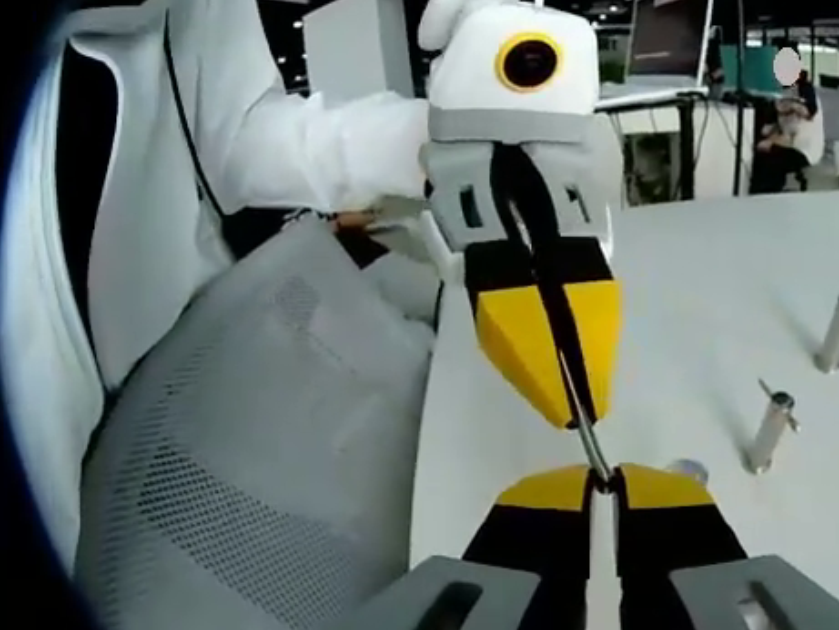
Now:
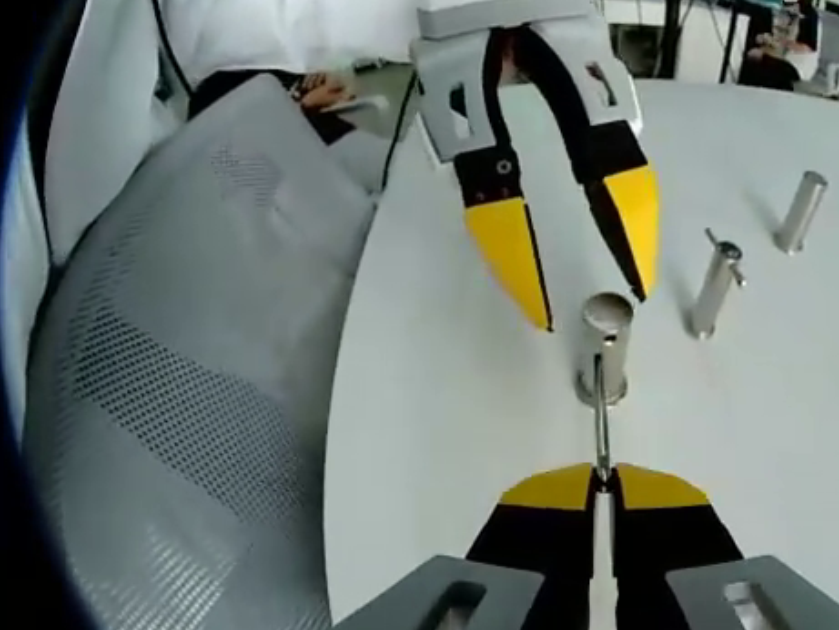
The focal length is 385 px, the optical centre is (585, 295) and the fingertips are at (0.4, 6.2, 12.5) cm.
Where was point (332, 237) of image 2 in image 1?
[384, 373]
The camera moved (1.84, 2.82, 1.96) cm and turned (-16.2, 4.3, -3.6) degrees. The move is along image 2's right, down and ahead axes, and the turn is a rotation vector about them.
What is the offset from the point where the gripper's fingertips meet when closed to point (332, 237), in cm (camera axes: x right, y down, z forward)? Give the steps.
Same point in image 1: (384, 373)
Lens distortion: too large to triangulate
Depth by eye ≈ 25.3 cm
Right of the camera ≈ -20.0 cm
Down from the camera ≈ -4.5 cm
Offset = (right, down, depth) - fingertips = (-20.0, -4.5, 25.3) - (0.4, 6.2, 12.5) = (-20.4, -10.7, 12.8) cm
Between the fingers? no
